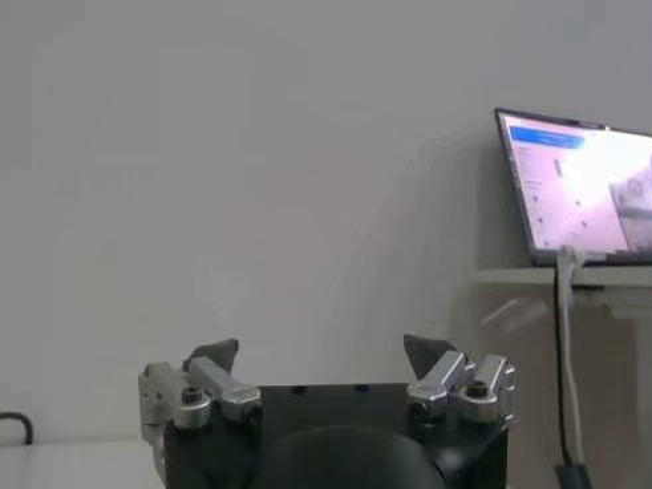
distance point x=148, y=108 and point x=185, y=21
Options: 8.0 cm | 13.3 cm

13.3 cm

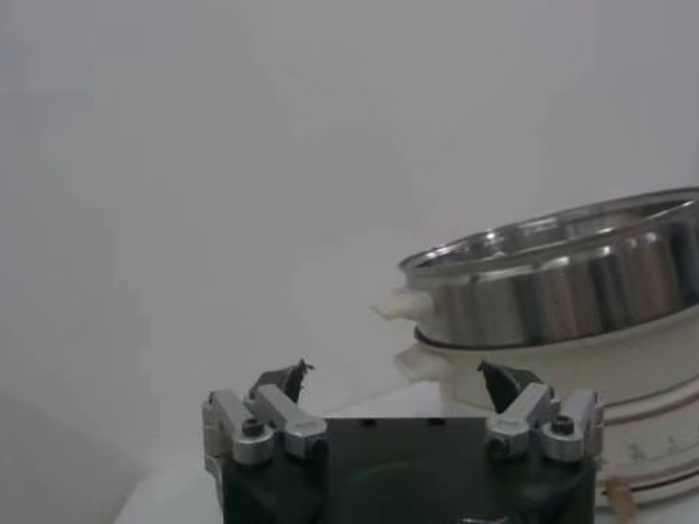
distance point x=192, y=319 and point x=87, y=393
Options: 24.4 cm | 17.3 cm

17.3 cm

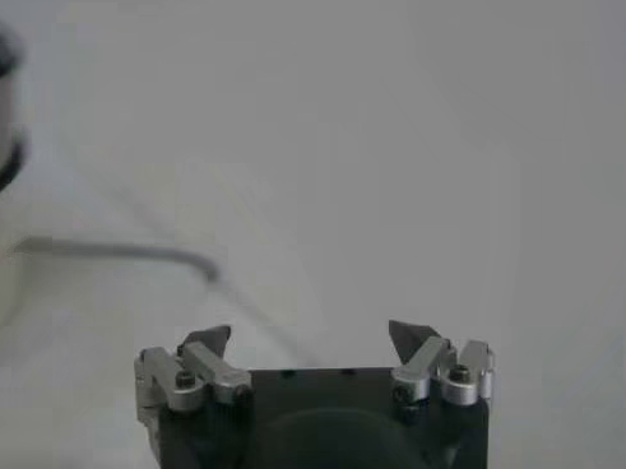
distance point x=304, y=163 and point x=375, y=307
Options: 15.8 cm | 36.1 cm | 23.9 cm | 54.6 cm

15.8 cm

